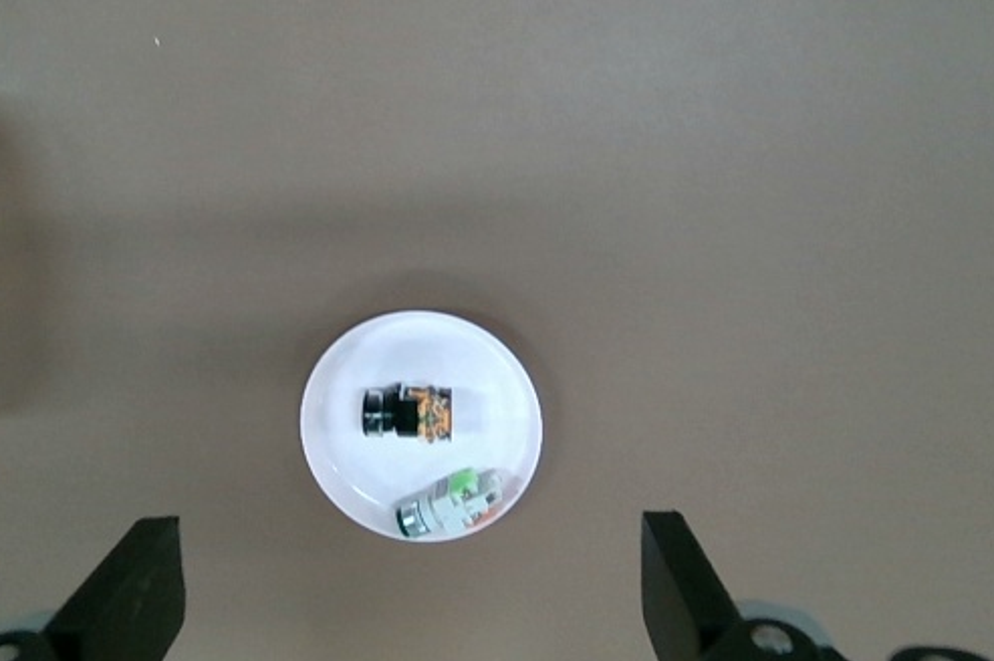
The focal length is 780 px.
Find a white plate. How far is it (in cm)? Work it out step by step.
Pixel: (339, 456)
Edges: (301, 427), (543, 427)
Size in the image = 543 − 301 = 242 px
Physical size ≈ 18.6 cm
Depth = focal length × physical size ÷ size in the image = 780 × 18.6 ÷ 242 = 60.0 cm
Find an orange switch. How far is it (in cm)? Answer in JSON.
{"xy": [412, 412], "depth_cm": 57.6}
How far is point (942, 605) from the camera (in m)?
0.606
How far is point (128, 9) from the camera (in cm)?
57.2
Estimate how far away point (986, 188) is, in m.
0.555
